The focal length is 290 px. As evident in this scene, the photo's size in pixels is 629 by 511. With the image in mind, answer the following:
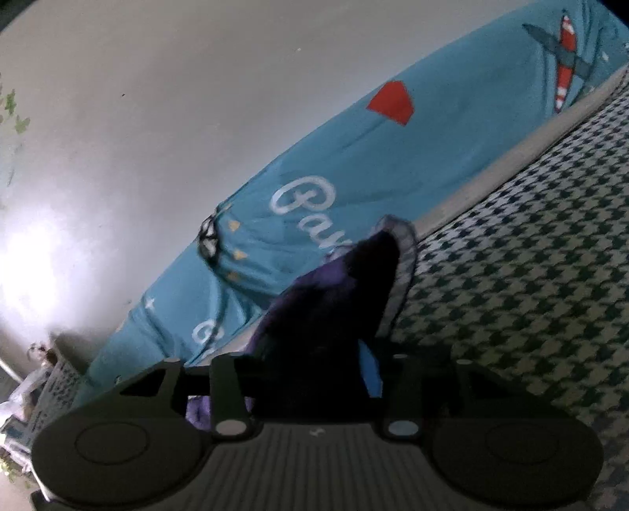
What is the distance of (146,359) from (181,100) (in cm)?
53.5

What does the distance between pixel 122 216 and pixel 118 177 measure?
0.08m

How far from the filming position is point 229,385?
0.240 feet

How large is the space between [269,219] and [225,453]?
0.36 metres

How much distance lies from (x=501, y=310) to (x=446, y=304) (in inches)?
2.27

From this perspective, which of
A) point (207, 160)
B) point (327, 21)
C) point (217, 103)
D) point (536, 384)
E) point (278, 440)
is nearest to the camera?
point (278, 440)

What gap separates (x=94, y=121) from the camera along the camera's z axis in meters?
0.38

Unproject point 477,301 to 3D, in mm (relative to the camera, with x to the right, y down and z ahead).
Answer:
(146, 25, 236)

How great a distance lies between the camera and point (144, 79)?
0.35 metres

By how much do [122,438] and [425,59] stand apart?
446 mm

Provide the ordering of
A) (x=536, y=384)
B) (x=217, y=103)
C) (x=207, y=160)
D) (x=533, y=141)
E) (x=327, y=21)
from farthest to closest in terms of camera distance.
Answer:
(x=207, y=160)
(x=217, y=103)
(x=327, y=21)
(x=533, y=141)
(x=536, y=384)

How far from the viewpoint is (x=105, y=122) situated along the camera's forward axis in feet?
1.25

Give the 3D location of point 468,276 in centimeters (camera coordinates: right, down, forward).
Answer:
(14.8, 0.3, 25.9)

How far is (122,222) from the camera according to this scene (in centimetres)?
49.8

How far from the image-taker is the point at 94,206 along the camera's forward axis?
0.47m

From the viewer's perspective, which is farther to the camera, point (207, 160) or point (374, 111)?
point (207, 160)

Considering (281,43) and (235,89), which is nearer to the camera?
(281,43)

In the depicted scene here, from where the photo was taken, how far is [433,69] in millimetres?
287

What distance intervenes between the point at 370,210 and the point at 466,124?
174mm

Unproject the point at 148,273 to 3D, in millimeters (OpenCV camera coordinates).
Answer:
(-363, 2, 565)

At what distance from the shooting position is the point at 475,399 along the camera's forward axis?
0.206ft

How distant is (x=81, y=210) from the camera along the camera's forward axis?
47.4cm

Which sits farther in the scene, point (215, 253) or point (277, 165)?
point (215, 253)
